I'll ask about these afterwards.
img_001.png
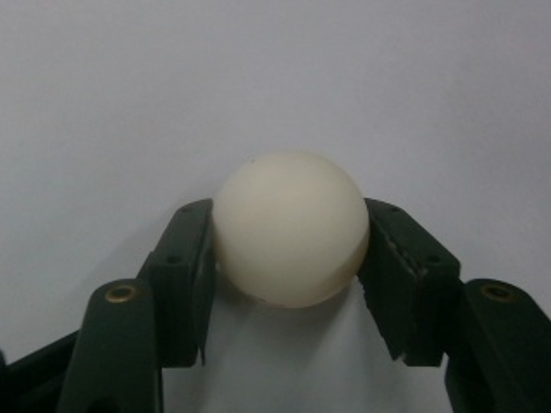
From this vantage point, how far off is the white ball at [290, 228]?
about 6.9 centimetres

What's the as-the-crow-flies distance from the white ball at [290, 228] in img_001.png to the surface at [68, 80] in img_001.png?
about 12.5 centimetres

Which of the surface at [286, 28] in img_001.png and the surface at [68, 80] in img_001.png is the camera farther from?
the surface at [286, 28] in img_001.png

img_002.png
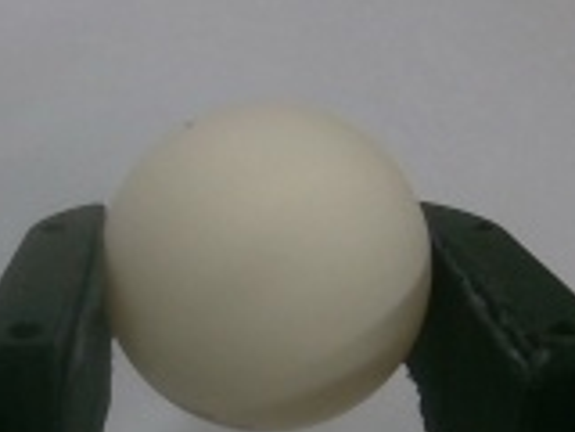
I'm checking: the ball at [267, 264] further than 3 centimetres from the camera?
yes

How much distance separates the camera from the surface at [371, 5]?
about 28.5 centimetres

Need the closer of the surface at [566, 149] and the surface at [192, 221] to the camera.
the surface at [192, 221]

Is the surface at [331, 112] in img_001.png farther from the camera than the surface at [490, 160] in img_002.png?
no

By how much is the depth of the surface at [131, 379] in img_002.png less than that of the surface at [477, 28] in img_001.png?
4.8 centimetres

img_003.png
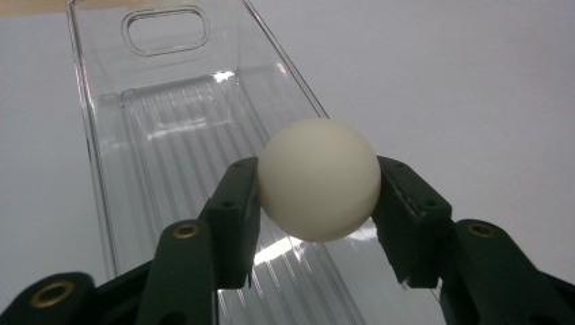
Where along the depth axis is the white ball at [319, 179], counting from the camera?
about 6.8 centimetres

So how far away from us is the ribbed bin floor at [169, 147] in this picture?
about 20.6 centimetres

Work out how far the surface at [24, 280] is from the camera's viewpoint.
about 15.3 centimetres

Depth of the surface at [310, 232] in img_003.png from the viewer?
about 7.9 centimetres

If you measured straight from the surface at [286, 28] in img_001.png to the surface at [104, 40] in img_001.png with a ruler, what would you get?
about 8.8 centimetres

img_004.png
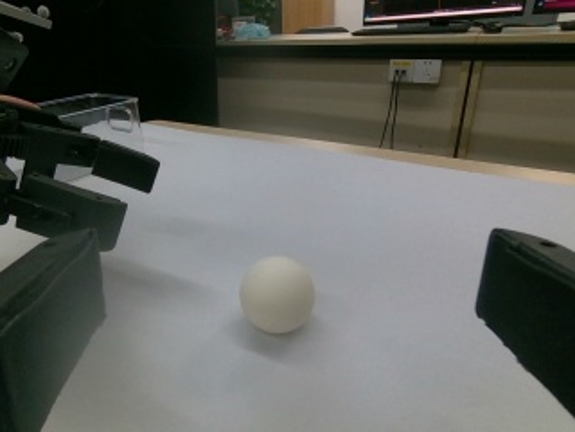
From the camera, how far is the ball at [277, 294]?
about 19.3 centimetres

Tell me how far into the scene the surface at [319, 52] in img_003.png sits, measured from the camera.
about 28.5 centimetres

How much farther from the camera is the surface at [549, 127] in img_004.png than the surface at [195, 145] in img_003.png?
115.1 centimetres

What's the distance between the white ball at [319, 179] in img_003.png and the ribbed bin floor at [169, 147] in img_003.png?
about 16.5 centimetres

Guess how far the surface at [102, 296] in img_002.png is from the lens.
about 8.8 centimetres

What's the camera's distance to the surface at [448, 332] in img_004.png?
about 21.5 centimetres

